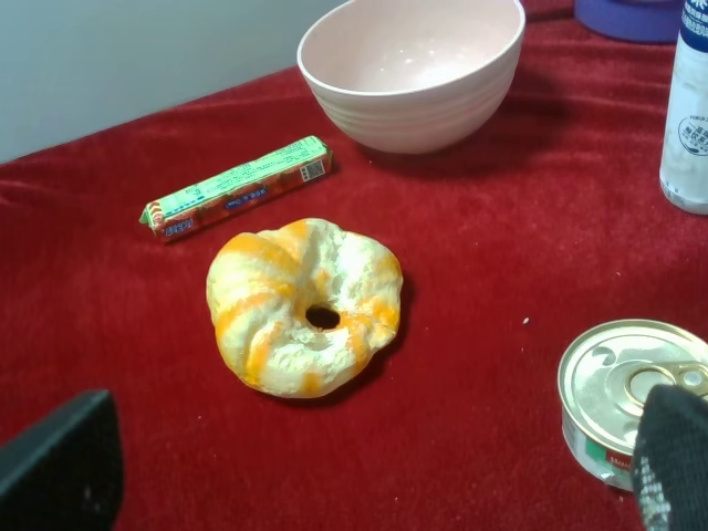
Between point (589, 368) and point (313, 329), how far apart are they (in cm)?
13.8

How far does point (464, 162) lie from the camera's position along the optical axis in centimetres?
44.8

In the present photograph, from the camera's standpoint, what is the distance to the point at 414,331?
35.7 cm

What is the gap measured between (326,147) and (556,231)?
16.9 centimetres

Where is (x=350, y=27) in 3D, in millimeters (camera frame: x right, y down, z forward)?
(-7, -176, 489)

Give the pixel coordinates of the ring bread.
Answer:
(304, 306)

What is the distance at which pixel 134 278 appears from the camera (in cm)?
43.2

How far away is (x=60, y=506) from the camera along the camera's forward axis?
3.33 inches

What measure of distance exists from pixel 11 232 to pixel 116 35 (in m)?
0.18

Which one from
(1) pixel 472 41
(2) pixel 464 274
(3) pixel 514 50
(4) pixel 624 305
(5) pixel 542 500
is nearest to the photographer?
(5) pixel 542 500

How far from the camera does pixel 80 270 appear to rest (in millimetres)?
448

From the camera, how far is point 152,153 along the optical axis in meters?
0.53

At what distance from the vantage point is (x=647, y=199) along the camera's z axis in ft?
1.27

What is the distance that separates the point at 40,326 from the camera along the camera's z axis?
41.7 cm

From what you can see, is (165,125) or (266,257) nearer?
(266,257)

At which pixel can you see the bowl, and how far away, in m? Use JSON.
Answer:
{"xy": [419, 110], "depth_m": 0.399}

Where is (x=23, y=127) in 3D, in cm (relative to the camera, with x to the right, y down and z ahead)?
(-27.7, -11.7, 55.8)

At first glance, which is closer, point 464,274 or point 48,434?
point 48,434

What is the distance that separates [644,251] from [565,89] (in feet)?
0.55
